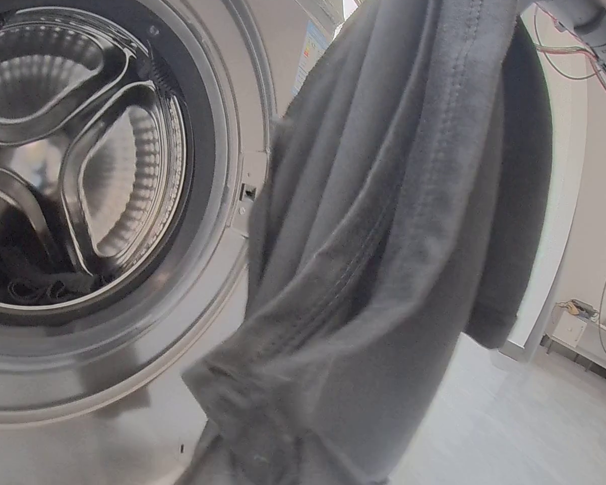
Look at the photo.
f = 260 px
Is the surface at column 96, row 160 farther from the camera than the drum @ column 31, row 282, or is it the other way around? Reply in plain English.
In terms of distance to the camera, between the surface at column 96, row 160 and the drum @ column 31, row 282 the larger belongs to the surface at column 96, row 160.
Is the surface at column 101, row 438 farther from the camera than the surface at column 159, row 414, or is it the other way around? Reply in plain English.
In terms of distance to the camera, between the surface at column 101, row 438 and the surface at column 159, row 414 the larger belongs to the surface at column 159, row 414.
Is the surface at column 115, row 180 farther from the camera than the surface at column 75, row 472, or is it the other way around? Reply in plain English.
In terms of distance to the camera, between the surface at column 115, row 180 and the surface at column 75, row 472 the larger belongs to the surface at column 115, row 180.
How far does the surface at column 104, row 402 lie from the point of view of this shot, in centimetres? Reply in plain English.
The surface at column 104, row 402 lies at roughly 18.1 cm from the camera.
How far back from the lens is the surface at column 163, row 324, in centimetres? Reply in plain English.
The camera depth at the surface at column 163, row 324 is 24.4 cm.
